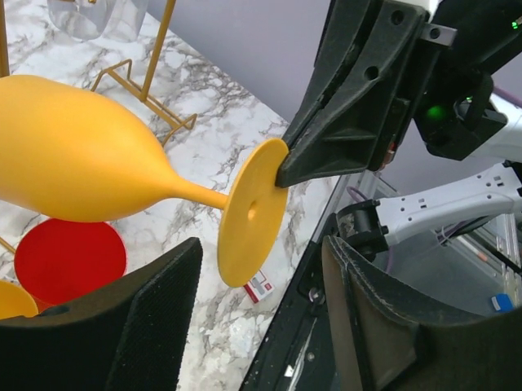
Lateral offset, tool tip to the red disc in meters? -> For the red disc: 0.188 metres to the left.
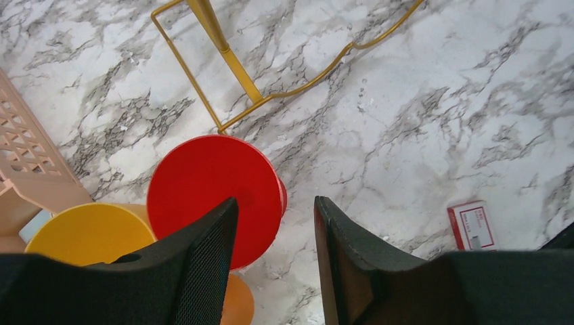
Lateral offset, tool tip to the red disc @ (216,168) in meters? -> For the red disc @ (216,168): 0.038 metres to the left.
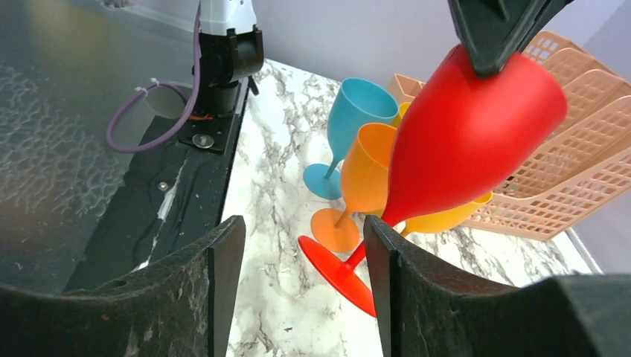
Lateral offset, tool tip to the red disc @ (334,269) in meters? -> For the red disc @ (334,269): 0.016 metres to the right.
